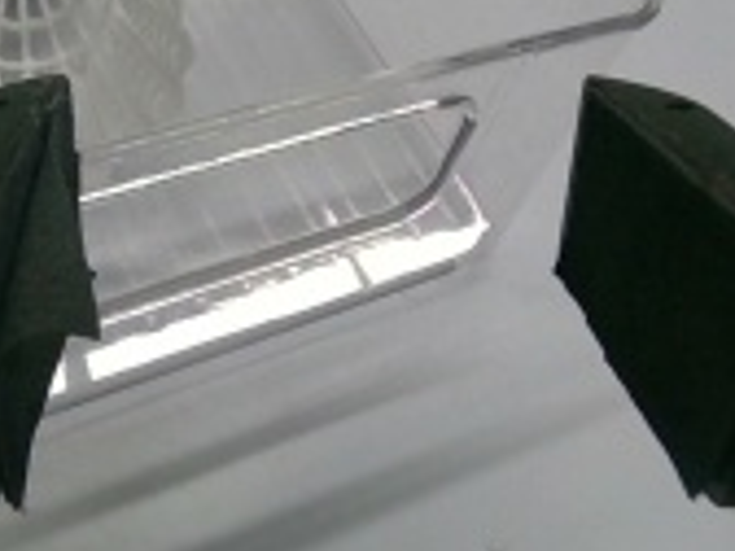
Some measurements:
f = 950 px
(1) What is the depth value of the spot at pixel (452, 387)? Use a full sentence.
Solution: Measured from the camera, the spot at pixel (452, 387) is 19.8 cm away.
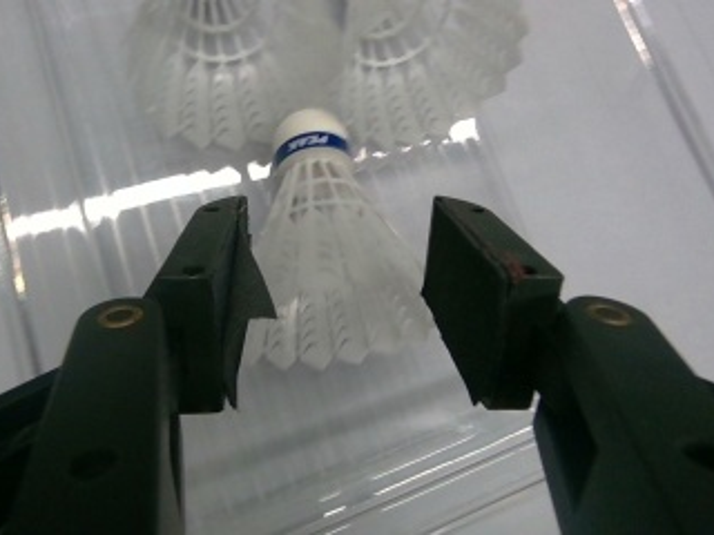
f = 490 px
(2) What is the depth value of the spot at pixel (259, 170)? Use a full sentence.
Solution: Measured from the camera, the spot at pixel (259, 170) is 17.4 cm away.
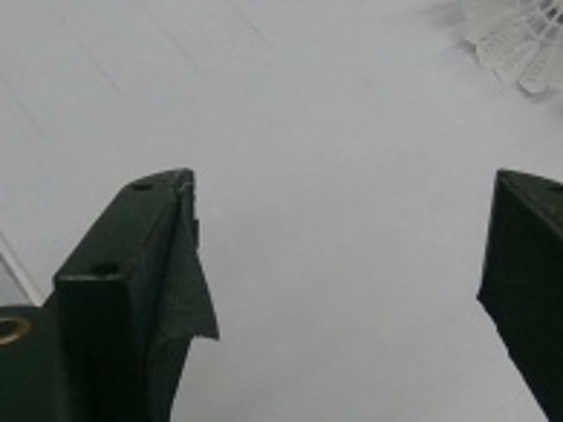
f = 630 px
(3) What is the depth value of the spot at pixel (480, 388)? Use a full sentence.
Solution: Measured from the camera, the spot at pixel (480, 388) is 18.4 cm away.
